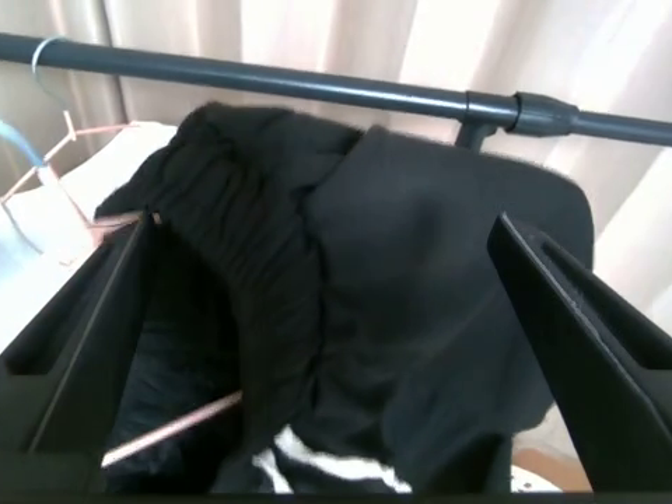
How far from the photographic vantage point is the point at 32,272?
40.2 centimetres

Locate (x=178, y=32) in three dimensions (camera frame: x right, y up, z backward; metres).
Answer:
(-0.203, 0.283, -0.559)

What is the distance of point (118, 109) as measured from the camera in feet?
2.135

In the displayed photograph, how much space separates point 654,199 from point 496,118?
46.9cm

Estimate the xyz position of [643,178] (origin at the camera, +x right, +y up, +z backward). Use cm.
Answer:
(43.5, 10.5, -67.9)

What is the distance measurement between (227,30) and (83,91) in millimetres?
254

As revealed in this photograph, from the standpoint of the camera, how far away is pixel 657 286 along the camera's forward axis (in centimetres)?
84.3

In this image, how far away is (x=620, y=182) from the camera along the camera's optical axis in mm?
685

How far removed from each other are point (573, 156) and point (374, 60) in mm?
310

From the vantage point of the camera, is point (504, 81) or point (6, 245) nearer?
point (6, 245)

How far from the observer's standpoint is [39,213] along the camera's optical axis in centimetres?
39.2

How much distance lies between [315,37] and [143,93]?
0.262 m

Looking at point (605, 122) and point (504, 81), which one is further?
point (504, 81)

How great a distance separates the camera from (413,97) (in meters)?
0.388

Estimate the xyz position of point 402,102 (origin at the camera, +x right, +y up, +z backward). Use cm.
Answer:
(5.6, 12.7, -39.0)

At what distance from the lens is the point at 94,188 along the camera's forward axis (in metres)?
0.433

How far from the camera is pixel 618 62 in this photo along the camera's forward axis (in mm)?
575

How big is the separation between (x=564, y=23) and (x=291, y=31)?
1.051ft

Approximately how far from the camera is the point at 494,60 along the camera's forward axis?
57.5cm

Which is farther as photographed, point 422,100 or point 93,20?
point 93,20

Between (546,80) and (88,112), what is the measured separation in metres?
0.648
